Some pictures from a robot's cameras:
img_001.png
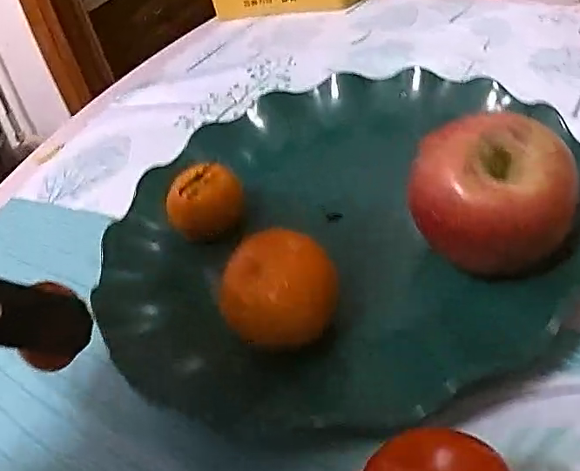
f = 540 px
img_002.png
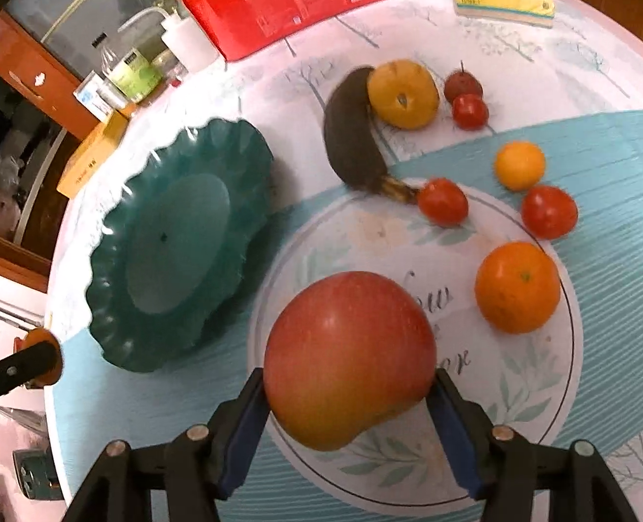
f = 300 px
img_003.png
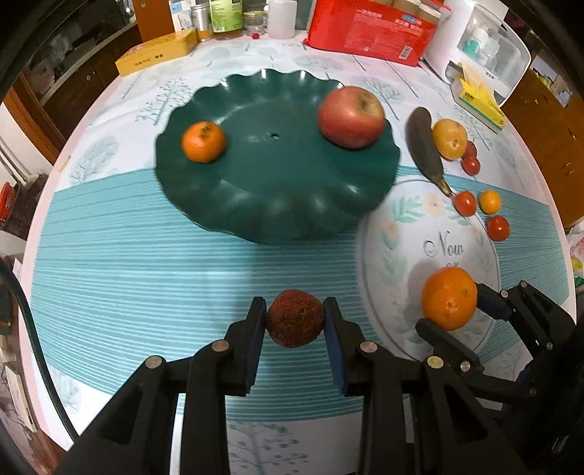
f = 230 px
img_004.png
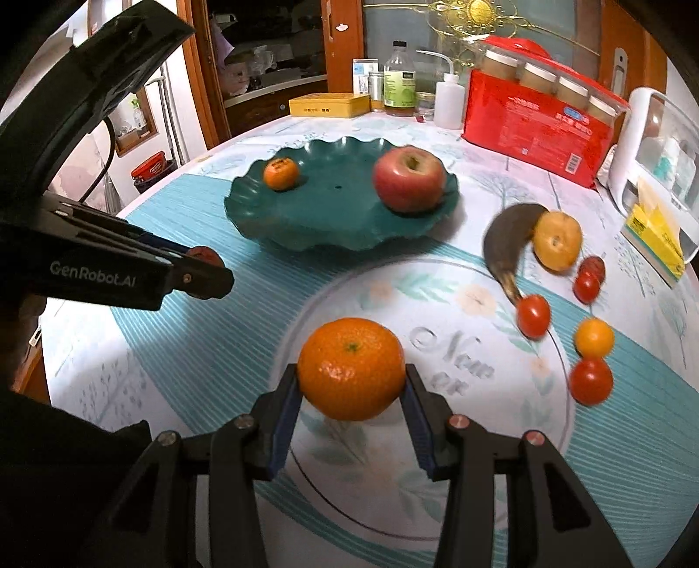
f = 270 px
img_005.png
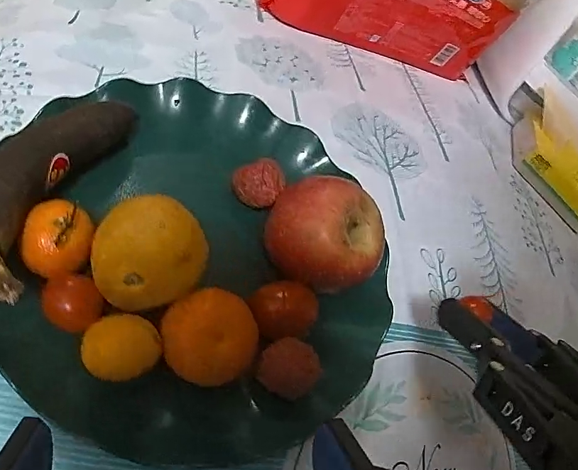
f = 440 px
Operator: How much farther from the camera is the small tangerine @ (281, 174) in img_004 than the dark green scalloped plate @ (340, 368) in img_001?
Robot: 6.9 cm.
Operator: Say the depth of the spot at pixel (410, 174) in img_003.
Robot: 21.4 cm.
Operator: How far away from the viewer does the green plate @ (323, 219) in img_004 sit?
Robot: 23.8 cm.
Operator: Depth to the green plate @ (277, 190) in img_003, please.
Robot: 18.7 cm.
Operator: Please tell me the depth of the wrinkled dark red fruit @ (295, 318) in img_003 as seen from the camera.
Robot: 10.5 cm.
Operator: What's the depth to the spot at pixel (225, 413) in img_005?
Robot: 19.2 cm.
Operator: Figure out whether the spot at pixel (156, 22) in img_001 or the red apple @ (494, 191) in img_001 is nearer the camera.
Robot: The red apple @ (494, 191) in img_001.
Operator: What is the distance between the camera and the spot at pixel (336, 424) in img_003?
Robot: 13.2 cm.
